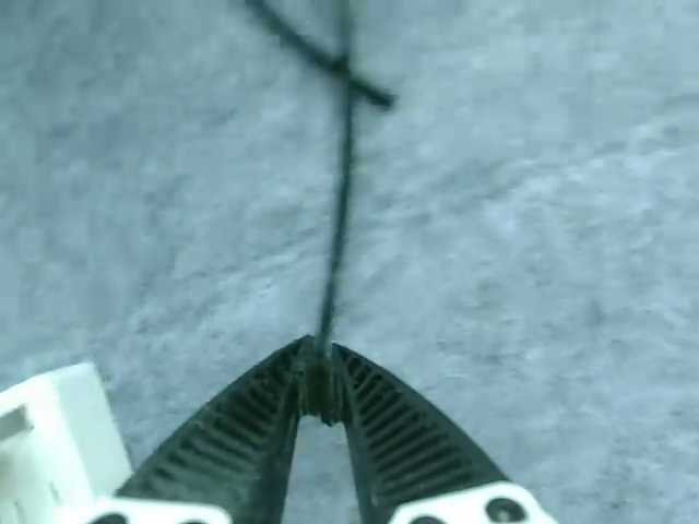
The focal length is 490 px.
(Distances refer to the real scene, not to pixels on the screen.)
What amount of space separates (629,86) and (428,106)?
52 millimetres

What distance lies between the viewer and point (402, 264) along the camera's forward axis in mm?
137

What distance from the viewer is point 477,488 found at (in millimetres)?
80

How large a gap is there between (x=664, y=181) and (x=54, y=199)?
0.172 metres

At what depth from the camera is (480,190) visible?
0.134m

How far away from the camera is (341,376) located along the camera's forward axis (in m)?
0.113

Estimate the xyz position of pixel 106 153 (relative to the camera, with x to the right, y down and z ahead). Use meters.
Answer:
(-0.075, -0.032, 0.145)

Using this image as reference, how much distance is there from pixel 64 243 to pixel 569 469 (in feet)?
0.519

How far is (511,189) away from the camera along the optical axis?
0.133 metres

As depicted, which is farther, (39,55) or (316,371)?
(39,55)

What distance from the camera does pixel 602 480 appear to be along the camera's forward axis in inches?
5.25

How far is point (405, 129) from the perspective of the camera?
135 mm

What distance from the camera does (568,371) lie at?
0.133m

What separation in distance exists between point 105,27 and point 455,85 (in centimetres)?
10.3

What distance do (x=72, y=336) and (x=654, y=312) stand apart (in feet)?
0.542

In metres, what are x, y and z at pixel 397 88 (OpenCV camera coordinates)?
(0.009, -0.048, 0.135)

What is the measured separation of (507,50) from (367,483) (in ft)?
0.368

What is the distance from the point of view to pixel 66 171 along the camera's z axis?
147mm

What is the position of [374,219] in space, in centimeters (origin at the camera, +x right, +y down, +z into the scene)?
(0.3, -1.2, 13.7)
